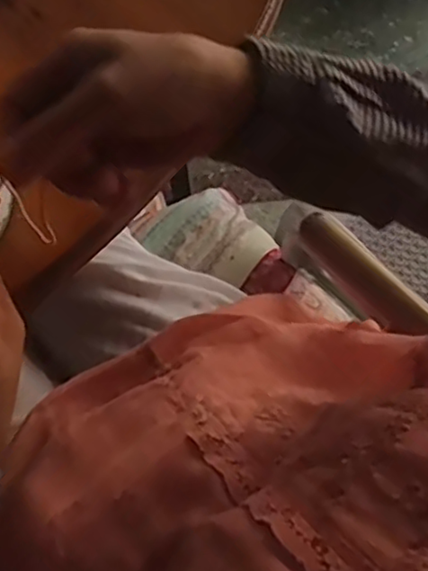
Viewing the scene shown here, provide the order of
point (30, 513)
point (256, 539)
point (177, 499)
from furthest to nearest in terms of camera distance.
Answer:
point (30, 513) → point (177, 499) → point (256, 539)

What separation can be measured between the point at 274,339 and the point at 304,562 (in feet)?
0.911

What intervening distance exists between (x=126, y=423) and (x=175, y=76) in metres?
0.294

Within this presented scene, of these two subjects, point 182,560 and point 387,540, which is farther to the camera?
point 182,560

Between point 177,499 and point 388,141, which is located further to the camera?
point 177,499

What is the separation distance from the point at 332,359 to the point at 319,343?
36mm

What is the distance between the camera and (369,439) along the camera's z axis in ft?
0.985

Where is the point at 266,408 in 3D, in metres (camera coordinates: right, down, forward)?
(0.033, 0.073, 0.408)

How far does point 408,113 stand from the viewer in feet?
0.982

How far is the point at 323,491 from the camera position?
0.294 meters

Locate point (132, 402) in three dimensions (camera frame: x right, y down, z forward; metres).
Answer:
(-0.062, 0.084, 0.504)

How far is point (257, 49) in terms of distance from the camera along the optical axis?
275mm

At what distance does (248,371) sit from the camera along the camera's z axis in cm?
50.3

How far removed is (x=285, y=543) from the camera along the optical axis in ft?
0.916

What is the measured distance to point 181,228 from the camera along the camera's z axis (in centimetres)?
75.4

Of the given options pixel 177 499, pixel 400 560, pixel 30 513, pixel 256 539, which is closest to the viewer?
pixel 400 560

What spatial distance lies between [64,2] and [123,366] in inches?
12.51

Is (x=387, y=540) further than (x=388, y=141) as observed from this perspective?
No

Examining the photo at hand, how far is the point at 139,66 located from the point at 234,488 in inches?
8.64

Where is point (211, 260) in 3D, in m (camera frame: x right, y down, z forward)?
(-0.003, -0.032, 0.723)

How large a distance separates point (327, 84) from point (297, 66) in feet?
0.054

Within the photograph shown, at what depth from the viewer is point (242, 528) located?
11.80 inches

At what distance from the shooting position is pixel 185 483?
36.4 centimetres
